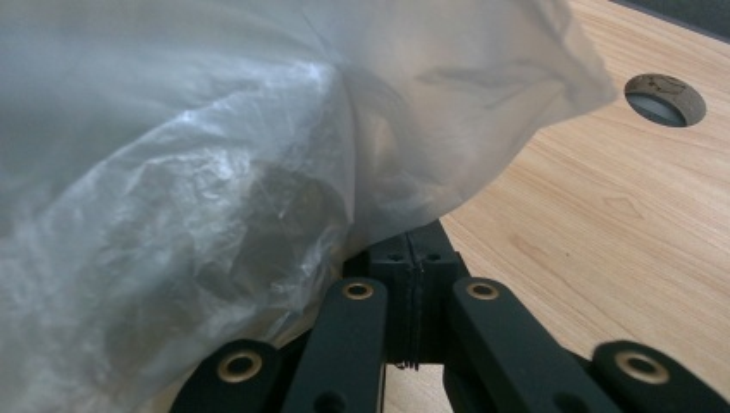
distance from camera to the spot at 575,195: 216 millimeters
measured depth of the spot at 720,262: 193 millimeters
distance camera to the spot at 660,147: 231 millimeters
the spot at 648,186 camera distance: 217 millimeters
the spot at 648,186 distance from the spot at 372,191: 207 millimeters
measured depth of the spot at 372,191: 91 millimeters
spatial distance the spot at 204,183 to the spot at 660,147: 269 millimeters
